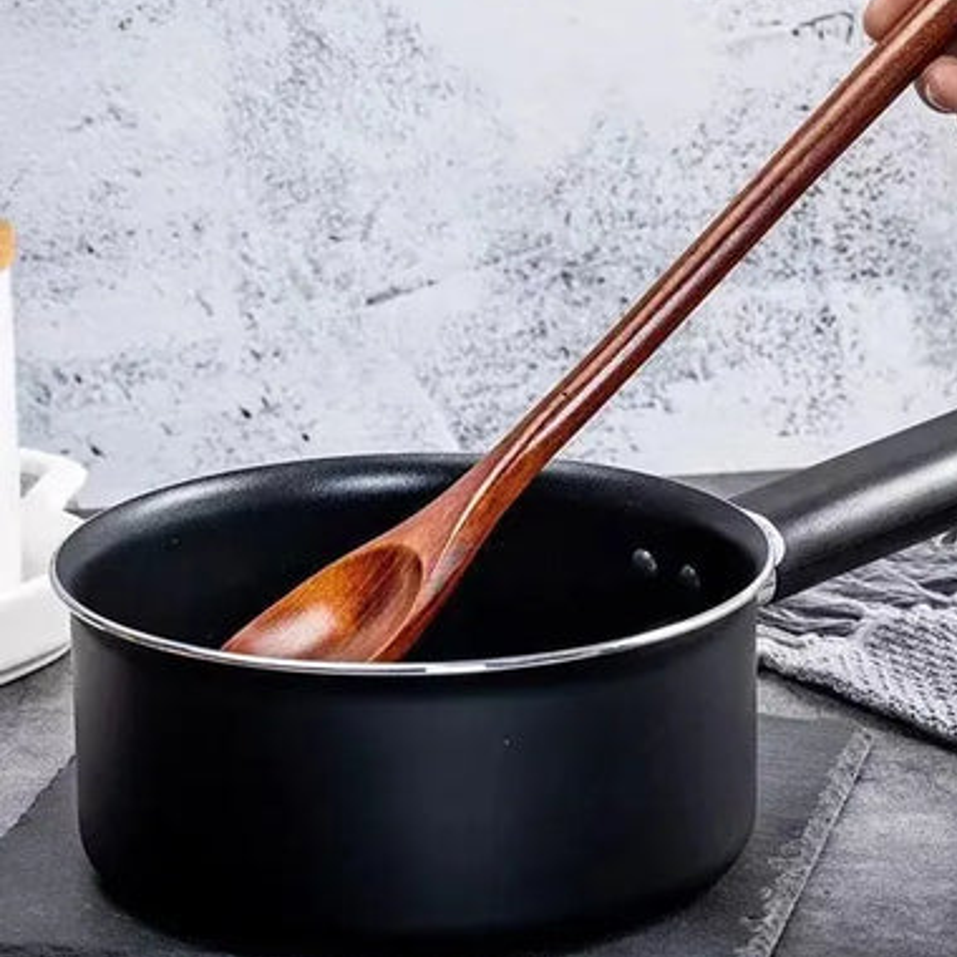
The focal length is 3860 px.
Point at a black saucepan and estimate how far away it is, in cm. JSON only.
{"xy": [494, 698], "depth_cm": 86.4}
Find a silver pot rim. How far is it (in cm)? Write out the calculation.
Location: (444, 668)
Edge pixels: (76, 618), (771, 593)
Apparent size = √((771 − 76)² + (618 − 593)²) = 695 px
Physical size ≈ 16.5 cm
Depth = focal length × physical size ÷ apparent size = 3860 × 16.5 ÷ 695 = 91.6 cm
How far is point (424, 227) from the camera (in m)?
1.442
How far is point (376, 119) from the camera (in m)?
1.426
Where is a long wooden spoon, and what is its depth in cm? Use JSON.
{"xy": [474, 504], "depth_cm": 96.2}
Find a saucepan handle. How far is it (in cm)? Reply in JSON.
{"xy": [935, 479], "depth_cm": 107.5}
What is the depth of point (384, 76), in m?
1.422
